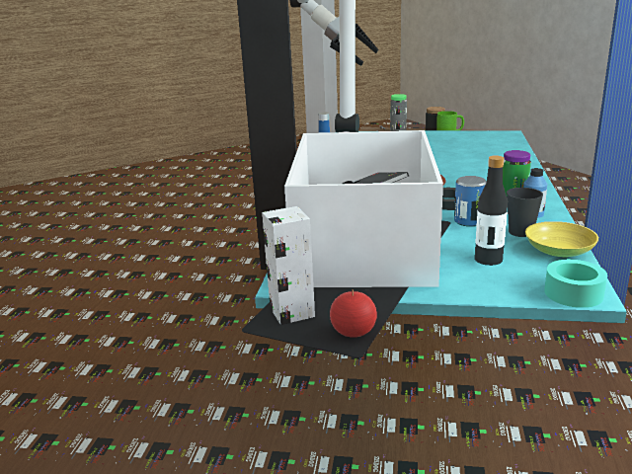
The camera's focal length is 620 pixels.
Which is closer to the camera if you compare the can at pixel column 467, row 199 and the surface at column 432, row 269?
surface at column 432, row 269

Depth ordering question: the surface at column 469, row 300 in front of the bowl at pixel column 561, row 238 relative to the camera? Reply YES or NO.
YES

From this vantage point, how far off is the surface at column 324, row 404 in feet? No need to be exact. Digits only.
7

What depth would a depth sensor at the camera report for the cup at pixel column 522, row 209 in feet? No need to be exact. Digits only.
5

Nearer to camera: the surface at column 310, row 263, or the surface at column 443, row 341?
surface at column 310, row 263

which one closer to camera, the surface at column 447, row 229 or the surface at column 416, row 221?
surface at column 416, row 221

